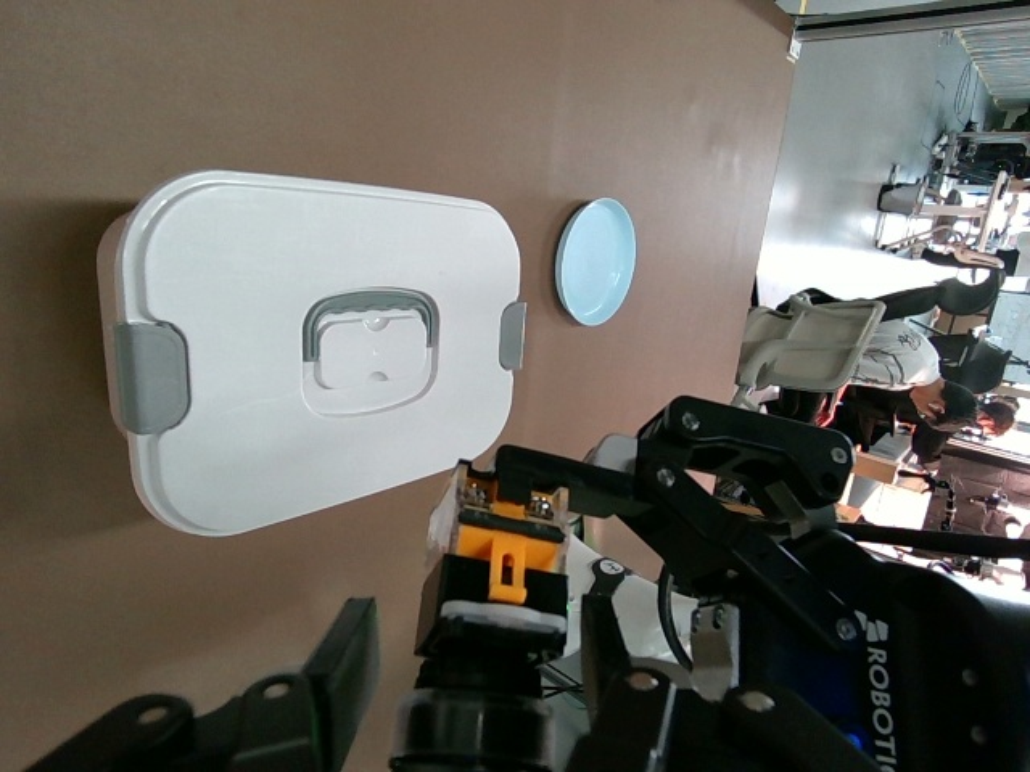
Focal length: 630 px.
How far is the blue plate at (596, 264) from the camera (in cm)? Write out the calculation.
Real span ≈ 18.4 cm
Edge pixels: (595, 200), (595, 324)
Apparent span = 324 − 200 = 124 px
Depth = focal length × real span ÷ apparent span = 630 × 18.4 ÷ 124 = 93.5 cm
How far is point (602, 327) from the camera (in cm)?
100.7
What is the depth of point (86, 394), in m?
0.477
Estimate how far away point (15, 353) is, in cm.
43.8
